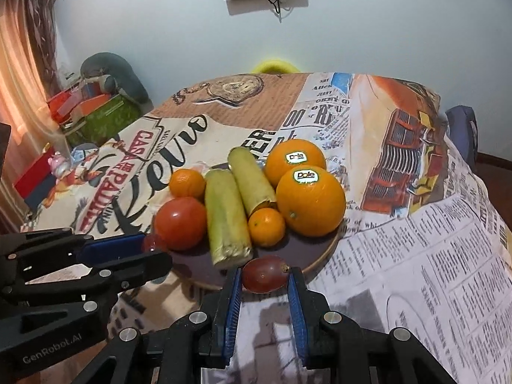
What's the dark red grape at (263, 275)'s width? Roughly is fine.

about 2 centimetres

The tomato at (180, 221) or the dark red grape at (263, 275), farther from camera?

the tomato

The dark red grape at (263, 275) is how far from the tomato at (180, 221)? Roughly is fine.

about 10 centimetres

